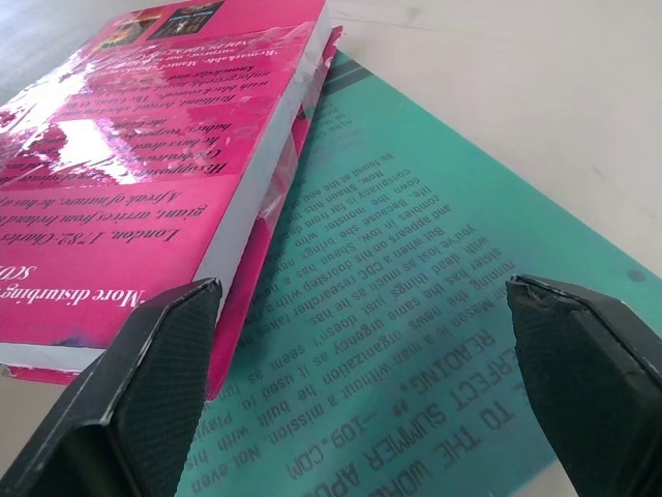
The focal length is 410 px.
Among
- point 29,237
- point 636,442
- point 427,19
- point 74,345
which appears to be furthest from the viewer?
point 427,19

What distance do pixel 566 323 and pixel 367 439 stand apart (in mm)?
58

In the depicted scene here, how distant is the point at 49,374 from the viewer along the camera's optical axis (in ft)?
0.355

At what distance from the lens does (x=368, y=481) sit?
0.325ft

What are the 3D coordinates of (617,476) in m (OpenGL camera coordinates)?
(0.044, -0.035, -0.062)

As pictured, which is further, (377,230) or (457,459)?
(377,230)

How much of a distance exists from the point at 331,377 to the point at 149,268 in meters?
0.059

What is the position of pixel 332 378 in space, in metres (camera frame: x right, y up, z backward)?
(0.001, -0.037, -0.118)

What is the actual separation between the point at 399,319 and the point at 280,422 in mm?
46

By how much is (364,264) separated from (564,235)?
6.7 centimetres

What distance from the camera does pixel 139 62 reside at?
19.8 centimetres

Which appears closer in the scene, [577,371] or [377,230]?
[577,371]

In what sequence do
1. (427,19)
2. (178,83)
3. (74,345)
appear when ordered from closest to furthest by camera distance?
(74,345) → (178,83) → (427,19)

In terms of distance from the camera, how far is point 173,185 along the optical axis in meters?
0.133

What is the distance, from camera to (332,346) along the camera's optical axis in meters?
0.124

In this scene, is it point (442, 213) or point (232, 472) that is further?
point (442, 213)

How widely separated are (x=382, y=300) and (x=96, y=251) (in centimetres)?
8.8

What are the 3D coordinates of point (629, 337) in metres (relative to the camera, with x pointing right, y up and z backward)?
(0.048, -0.014, -0.064)

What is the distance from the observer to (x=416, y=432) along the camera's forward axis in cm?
10.5

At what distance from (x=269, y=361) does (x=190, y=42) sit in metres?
0.164

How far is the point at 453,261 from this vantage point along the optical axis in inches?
5.38

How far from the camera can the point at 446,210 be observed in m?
0.151

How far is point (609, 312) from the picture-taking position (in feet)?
0.229
